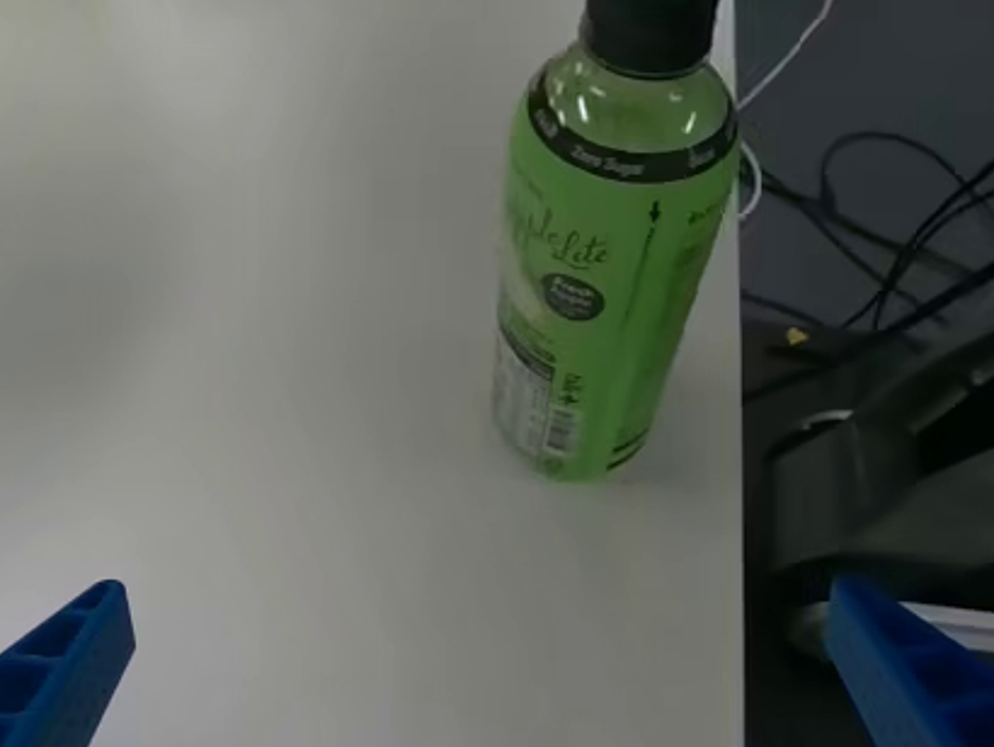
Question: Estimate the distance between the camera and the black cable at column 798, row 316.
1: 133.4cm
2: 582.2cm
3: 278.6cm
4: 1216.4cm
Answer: 1: 133.4cm

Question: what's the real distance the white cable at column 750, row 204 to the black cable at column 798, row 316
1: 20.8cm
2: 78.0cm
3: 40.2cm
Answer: 1: 20.8cm

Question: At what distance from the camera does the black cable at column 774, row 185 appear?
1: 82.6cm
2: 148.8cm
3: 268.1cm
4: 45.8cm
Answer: 2: 148.8cm

